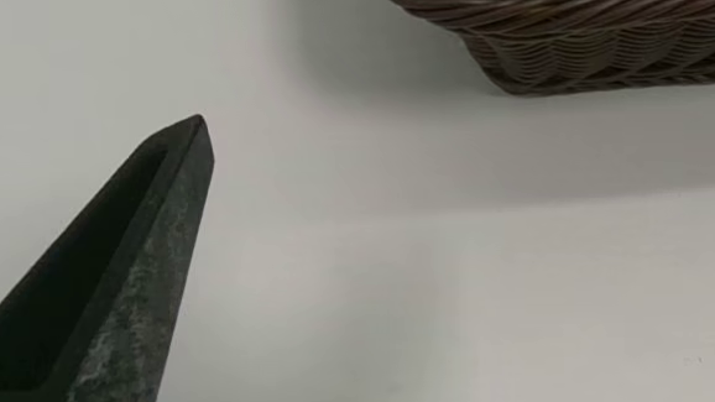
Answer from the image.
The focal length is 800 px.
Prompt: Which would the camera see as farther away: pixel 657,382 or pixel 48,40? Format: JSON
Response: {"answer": "pixel 48,40"}

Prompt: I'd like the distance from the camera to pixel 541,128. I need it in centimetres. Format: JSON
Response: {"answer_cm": 32.1}

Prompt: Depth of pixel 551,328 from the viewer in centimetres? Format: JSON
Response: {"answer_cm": 28.3}

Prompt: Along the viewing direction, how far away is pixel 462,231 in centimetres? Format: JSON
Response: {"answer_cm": 30.7}

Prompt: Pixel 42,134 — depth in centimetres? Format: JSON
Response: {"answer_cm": 36.5}

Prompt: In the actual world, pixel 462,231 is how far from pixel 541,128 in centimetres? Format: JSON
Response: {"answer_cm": 5.6}

